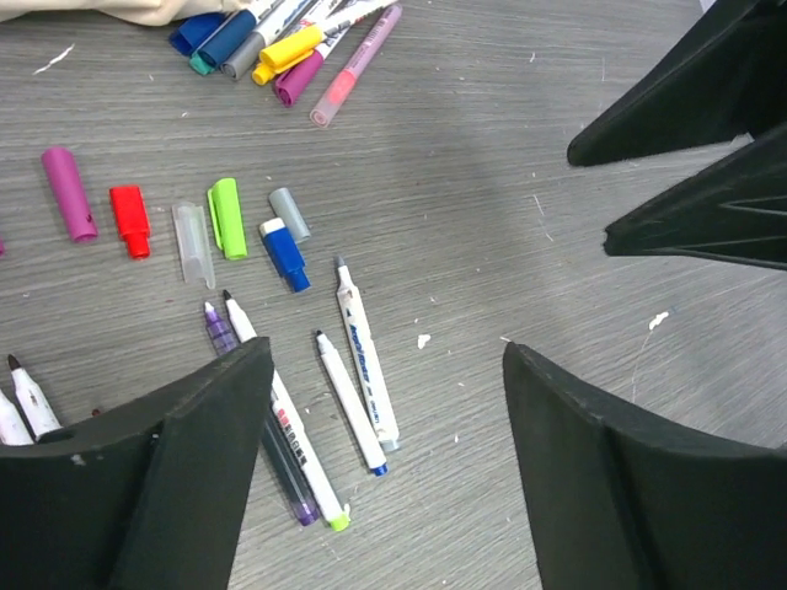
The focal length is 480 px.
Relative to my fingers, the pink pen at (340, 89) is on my left.
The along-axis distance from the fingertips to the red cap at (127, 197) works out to 10 centimetres.
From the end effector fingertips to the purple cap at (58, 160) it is 18 centimetres.
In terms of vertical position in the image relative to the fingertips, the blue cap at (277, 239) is further up.
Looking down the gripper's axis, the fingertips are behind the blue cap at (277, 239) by 10 centimetres.
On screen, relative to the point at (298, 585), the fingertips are higher.
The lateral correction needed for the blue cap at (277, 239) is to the left.
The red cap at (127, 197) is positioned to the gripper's left.
